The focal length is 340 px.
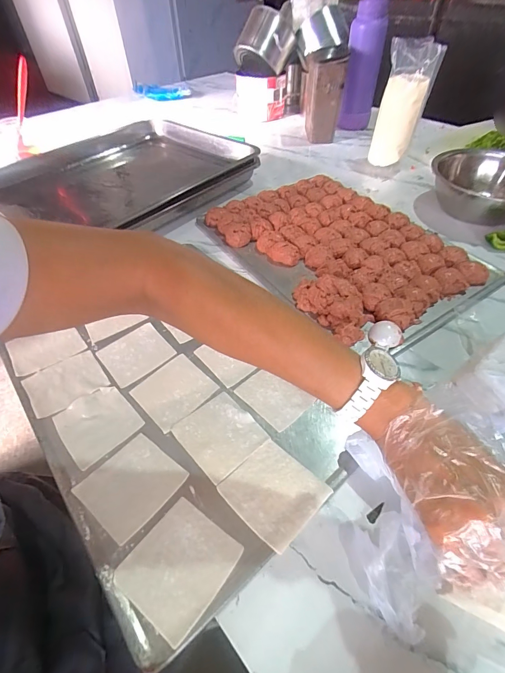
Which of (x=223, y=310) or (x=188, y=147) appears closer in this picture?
(x=223, y=310)

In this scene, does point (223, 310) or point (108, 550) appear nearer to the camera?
point (223, 310)

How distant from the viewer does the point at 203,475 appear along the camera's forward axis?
0.341 m

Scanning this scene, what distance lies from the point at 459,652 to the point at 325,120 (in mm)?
1043

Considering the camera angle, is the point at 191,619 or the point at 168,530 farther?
the point at 168,530

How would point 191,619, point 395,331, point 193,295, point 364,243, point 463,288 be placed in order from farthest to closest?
point 364,243
point 463,288
point 395,331
point 191,619
point 193,295

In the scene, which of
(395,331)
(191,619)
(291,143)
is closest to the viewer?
(191,619)

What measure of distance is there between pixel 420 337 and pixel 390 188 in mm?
451

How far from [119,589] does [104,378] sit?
0.745ft

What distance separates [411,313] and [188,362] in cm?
31.2

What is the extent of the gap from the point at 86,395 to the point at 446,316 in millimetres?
494

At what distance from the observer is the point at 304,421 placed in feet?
1.243

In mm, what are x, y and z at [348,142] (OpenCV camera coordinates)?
(266, -537, 932)

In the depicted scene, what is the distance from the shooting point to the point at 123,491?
1.083 ft

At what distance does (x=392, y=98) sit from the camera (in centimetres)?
72.9

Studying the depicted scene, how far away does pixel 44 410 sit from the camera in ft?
1.278

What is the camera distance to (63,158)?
0.802 meters

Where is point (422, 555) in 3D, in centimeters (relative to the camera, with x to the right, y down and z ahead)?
(14.3, 18.5, 28.4)

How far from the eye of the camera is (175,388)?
41.3 centimetres

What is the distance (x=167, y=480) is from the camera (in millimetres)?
337

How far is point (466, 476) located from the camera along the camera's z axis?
0.222m

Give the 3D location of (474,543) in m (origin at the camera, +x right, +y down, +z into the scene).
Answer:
(0.136, 0.126, 0.205)

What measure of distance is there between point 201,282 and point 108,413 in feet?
0.797
